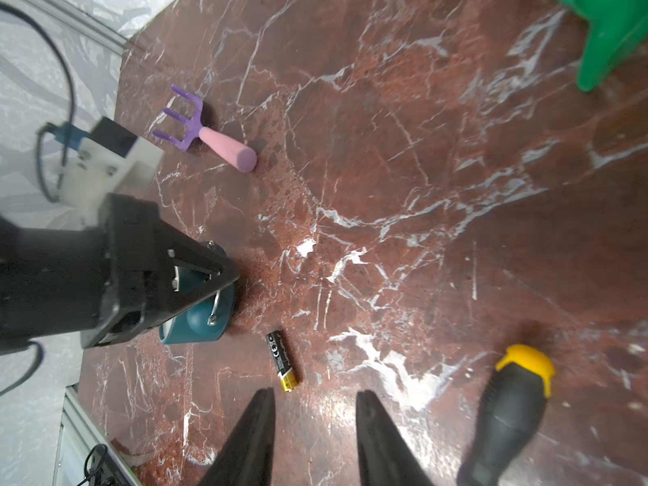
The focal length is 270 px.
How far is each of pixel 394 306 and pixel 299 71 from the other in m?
0.234

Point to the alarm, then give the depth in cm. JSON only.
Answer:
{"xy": [203, 324], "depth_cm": 25.8}

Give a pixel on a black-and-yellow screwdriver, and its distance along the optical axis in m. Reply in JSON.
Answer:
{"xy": [509, 412], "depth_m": 0.145}

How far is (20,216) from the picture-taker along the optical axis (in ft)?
1.655

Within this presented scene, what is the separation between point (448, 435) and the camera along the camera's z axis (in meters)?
0.179

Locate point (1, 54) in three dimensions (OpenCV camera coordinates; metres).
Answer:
(-0.584, -0.319, 0.471)

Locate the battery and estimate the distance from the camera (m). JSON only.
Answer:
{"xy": [282, 361], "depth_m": 0.243}

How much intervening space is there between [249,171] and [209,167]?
0.283 ft

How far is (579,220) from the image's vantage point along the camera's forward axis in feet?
0.509

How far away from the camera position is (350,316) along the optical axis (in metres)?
0.224

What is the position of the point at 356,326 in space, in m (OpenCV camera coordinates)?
(0.026, 0.063, 0.220)

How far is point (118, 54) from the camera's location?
0.600 metres

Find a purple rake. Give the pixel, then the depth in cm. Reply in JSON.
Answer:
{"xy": [207, 139], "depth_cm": 32.8}

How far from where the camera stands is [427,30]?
0.690 feet

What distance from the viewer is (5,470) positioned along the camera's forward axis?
1.674 feet

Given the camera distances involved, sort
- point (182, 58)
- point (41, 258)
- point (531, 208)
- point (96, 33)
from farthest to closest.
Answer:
point (96, 33)
point (182, 58)
point (531, 208)
point (41, 258)

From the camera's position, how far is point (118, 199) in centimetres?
15.2

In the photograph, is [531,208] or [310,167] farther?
[310,167]

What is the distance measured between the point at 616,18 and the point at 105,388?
28.32 inches

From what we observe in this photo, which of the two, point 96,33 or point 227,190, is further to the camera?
point 96,33
